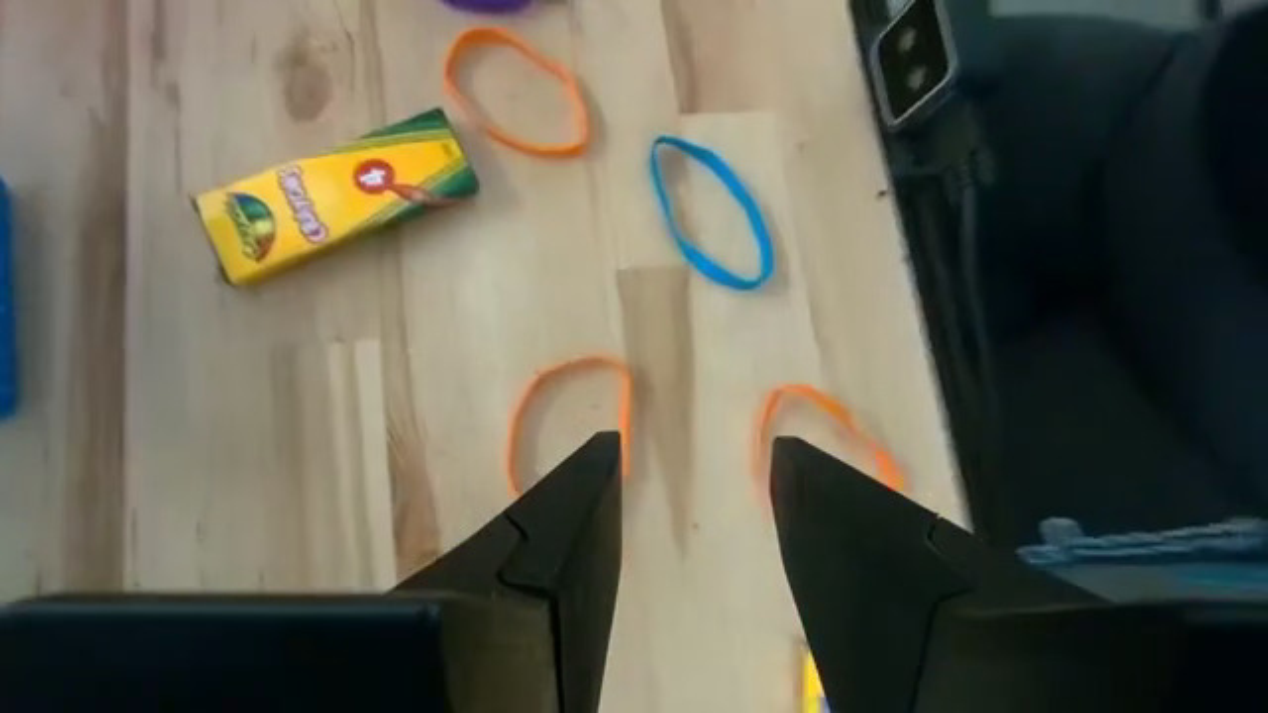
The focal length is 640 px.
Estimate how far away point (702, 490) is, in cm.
25.3
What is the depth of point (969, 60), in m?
0.248
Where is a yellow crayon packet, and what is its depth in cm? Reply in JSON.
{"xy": [339, 191], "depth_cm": 24.2}
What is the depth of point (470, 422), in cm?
24.5
